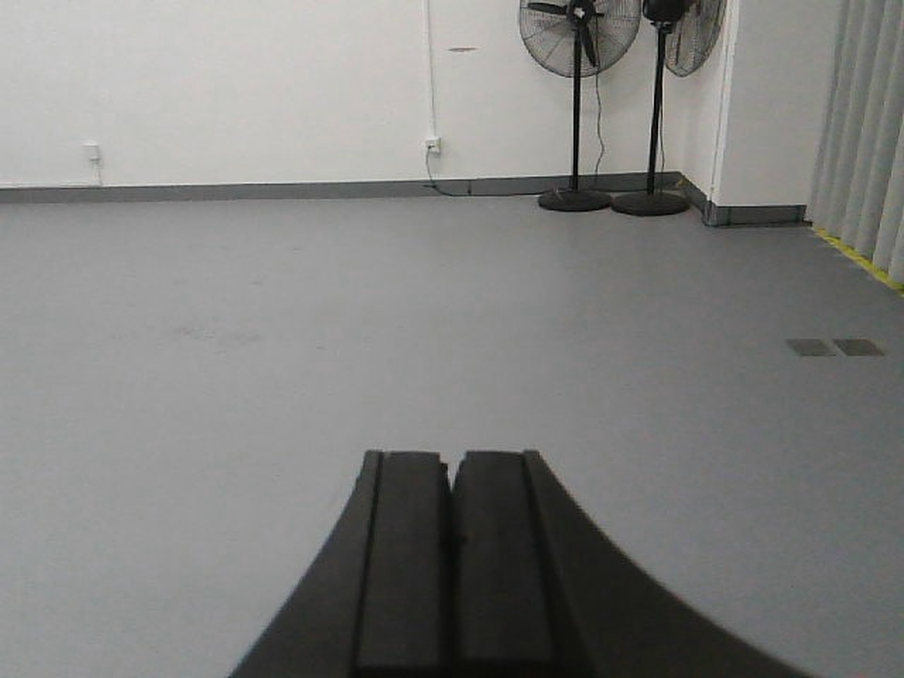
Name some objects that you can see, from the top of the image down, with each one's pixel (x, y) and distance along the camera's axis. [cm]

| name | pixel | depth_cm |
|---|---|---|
| black pedestal fan | [688, 31] | 336.0 |
| black pedestal fan | [575, 40] | 352.0 |
| white wall outlet | [432, 143] | 392.3 |
| white wall outlet | [92, 151] | 416.2 |

